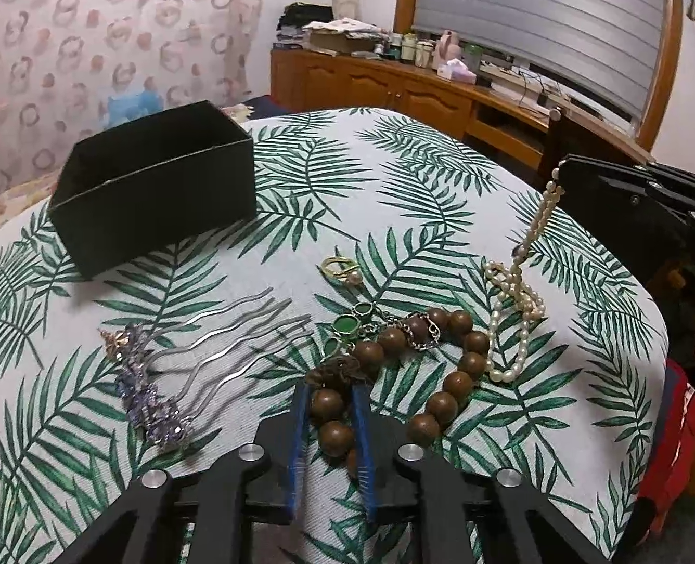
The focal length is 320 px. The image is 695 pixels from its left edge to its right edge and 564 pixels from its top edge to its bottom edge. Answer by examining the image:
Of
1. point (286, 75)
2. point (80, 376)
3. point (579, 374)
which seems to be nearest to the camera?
point (80, 376)

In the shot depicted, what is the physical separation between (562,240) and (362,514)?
0.912 ft

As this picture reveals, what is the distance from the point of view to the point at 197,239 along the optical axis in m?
0.186

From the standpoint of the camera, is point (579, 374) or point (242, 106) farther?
point (242, 106)

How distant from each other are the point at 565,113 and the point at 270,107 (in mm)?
1143

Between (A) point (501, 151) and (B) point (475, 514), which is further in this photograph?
(A) point (501, 151)

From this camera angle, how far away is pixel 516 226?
0.245m

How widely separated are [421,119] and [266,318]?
1.391 metres

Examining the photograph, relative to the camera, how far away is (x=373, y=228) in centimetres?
21.1

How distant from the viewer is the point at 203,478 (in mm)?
62

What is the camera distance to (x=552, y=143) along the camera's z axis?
0.601 meters

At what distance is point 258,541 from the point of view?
0.270ft

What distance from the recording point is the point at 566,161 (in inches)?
4.54

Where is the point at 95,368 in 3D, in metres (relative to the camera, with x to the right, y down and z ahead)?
(-0.123, 0.039, 0.116)

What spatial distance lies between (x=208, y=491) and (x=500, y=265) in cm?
20.7

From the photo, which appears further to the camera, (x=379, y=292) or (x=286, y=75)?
(x=286, y=75)

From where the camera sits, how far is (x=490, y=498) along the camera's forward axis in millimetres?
60

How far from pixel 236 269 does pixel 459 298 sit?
12.8 centimetres

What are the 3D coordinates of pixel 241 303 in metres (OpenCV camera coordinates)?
(-0.053, 0.010, 0.155)

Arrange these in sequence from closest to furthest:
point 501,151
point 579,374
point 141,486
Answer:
point 141,486, point 579,374, point 501,151

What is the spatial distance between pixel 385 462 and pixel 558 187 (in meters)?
0.140

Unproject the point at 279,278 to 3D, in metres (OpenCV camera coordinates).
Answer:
(-0.036, -0.002, 0.170)

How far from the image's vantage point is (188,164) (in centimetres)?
15.2
